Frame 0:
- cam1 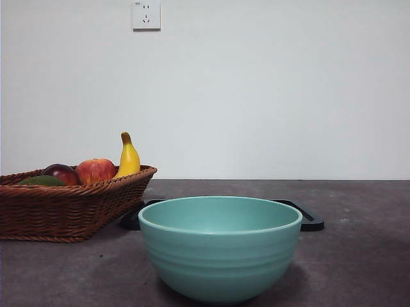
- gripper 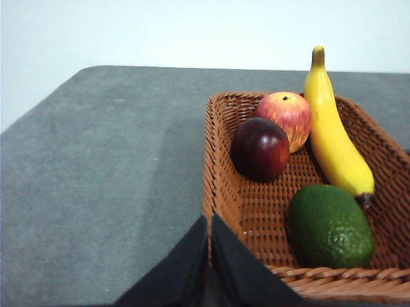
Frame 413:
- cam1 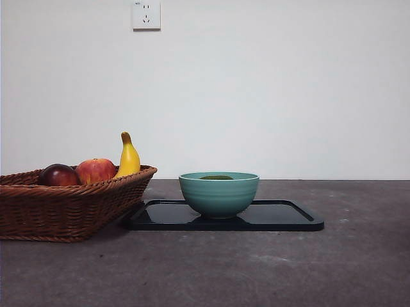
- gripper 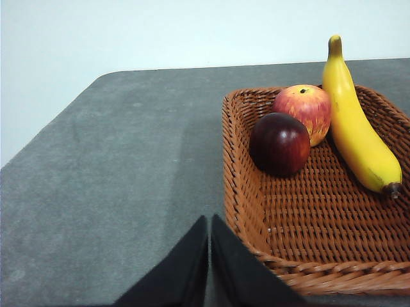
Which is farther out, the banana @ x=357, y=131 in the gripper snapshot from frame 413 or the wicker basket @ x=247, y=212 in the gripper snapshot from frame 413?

the banana

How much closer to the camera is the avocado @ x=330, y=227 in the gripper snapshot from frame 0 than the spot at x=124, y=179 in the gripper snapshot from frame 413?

13.2 cm

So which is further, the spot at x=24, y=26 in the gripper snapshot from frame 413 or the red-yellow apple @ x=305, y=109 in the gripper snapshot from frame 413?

the spot at x=24, y=26 in the gripper snapshot from frame 413

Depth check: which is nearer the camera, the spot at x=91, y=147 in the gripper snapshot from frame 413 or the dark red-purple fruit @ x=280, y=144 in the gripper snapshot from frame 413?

the dark red-purple fruit @ x=280, y=144 in the gripper snapshot from frame 413

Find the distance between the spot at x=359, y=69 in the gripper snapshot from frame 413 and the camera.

63.4 cm

